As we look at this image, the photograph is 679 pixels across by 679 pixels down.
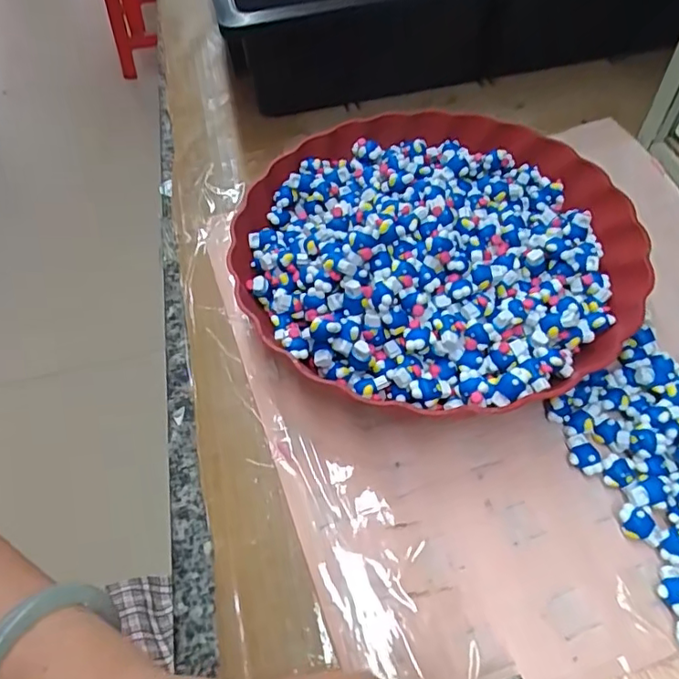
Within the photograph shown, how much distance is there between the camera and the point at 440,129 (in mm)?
421

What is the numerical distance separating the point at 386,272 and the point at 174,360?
152 mm

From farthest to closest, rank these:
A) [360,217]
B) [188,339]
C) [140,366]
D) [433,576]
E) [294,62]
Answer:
[140,366] → [294,62] → [188,339] → [360,217] → [433,576]

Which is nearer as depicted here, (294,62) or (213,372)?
(213,372)

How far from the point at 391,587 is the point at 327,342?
0.422 feet

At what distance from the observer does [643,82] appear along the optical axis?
0.517 m

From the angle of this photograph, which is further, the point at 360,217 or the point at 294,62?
the point at 294,62

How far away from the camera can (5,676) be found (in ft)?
0.632

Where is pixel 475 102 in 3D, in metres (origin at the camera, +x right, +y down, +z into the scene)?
(0.127, -0.223, 0.526)

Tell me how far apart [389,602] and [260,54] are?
0.456 metres

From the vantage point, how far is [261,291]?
13.48 inches

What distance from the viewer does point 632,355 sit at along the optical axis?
0.333m

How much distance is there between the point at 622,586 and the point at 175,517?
0.752ft

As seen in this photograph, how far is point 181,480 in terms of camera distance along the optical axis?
1.040ft

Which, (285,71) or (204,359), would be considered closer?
(204,359)

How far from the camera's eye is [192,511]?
30.7cm

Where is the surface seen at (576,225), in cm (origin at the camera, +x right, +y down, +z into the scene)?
(15.3, -7.4, 36.2)

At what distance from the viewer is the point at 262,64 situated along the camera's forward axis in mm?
510

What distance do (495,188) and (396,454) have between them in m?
0.196

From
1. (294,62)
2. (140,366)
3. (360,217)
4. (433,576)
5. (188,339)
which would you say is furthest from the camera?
(140,366)

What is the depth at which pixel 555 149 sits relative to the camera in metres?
0.391

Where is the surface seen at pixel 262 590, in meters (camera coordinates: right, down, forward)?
(-0.038, 0.124, 0.276)
